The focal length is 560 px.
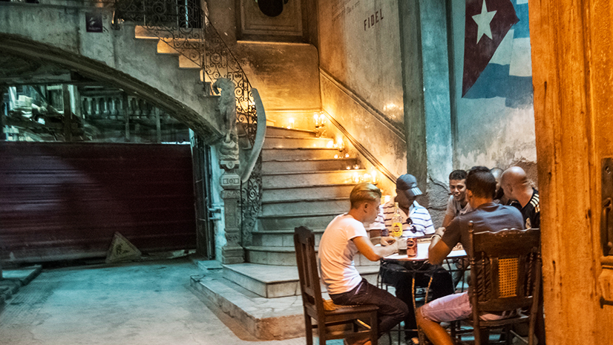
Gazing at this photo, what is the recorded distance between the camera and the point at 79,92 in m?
16.3

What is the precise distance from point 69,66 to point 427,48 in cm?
554

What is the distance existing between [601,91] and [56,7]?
8246 mm

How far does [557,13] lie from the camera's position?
2.02m

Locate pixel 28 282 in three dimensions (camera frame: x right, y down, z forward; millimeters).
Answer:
(-4738, 1878, 9985)

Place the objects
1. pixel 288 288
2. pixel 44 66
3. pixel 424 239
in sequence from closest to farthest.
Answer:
pixel 424 239 → pixel 288 288 → pixel 44 66

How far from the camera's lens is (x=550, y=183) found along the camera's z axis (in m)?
2.09

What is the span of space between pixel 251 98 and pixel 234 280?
10.0ft

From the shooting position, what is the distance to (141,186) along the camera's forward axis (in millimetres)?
13525

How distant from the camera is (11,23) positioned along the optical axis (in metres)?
8.24

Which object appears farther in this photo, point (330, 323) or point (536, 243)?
point (330, 323)

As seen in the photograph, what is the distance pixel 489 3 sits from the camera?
6.18m

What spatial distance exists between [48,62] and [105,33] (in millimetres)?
1212

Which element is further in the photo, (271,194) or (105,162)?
(105,162)

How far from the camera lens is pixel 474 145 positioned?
21.9 ft

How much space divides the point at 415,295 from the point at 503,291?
1.67m

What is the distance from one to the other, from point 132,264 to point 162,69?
16.7 ft

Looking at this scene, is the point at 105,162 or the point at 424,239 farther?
the point at 105,162

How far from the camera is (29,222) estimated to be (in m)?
12.4

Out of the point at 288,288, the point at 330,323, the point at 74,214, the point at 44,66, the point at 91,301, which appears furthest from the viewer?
the point at 74,214

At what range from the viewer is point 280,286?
6324 millimetres

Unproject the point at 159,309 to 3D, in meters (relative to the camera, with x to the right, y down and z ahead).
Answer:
(-1.84, 1.73, 7.24)

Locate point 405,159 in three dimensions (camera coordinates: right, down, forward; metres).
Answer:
(1.42, -0.18, 7.93)
